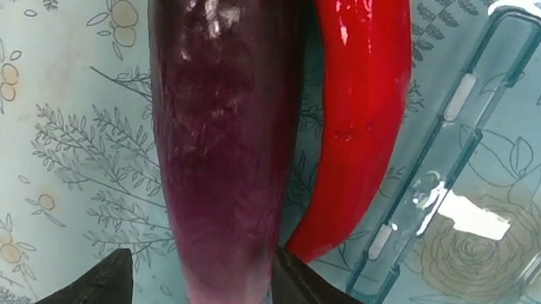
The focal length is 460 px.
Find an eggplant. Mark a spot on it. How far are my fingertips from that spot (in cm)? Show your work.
Where the fingertips would meet: pixel (201, 260), depth ≈ 14.9 cm
Eggplant: pixel (226, 0), depth ≈ 11.2 cm
Ahead = object depth - fingertip depth = 11.2 - 14.9 = -3.7 cm
Right of the fingertips ≈ 0.7 cm
Down from the fingertips ≈ -6.8 cm
Straight-line distance = sqrt(ahead^2 + right^2 + down^2) = sqrt((-3.7)^2 + 0.7^2 + (-6.8)^2) = 7.8 cm
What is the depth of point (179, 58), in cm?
11.9
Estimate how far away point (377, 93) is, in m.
0.119
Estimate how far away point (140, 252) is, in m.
0.209
